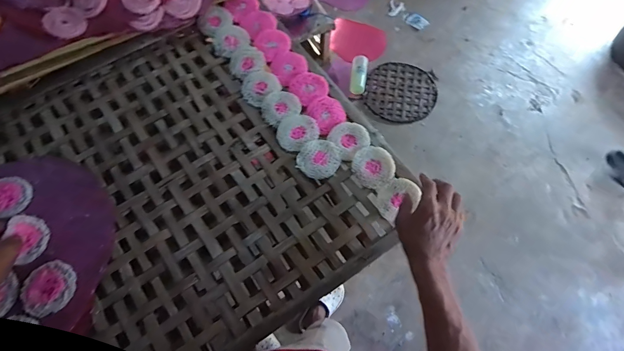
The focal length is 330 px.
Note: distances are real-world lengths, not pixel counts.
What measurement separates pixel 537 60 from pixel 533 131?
48.6 centimetres

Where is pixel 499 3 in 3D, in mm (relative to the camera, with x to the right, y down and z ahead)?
(1150, -1054, 1992)

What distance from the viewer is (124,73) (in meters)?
0.686

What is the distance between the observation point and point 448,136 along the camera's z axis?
64.14 inches

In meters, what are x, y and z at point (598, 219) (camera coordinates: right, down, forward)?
(1.279, 0.198, 1.455)

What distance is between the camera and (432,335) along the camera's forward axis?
17.31 inches

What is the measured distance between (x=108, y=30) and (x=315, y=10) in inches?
43.41

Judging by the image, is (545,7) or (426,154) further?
(545,7)

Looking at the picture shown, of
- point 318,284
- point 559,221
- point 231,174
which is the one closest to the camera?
point 318,284

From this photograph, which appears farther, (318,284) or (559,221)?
(559,221)

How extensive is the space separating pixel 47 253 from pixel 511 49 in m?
2.210

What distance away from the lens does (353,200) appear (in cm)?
58.6

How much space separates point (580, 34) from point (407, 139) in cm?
126.4

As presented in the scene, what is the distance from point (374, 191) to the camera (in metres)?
0.596

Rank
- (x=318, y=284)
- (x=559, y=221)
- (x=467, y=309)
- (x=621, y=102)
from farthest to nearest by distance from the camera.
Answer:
(x=621, y=102) > (x=559, y=221) > (x=467, y=309) > (x=318, y=284)

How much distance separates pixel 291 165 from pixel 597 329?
147.3cm

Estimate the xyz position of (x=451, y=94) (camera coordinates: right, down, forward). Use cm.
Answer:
(75.0, -43.7, 175.3)

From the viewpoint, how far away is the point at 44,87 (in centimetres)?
66.0

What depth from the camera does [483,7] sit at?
199.5 cm

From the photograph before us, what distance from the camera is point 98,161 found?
2.034ft

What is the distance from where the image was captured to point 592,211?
4.828ft

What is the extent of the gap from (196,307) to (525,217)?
151.2 centimetres

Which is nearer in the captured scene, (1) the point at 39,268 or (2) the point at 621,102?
(1) the point at 39,268
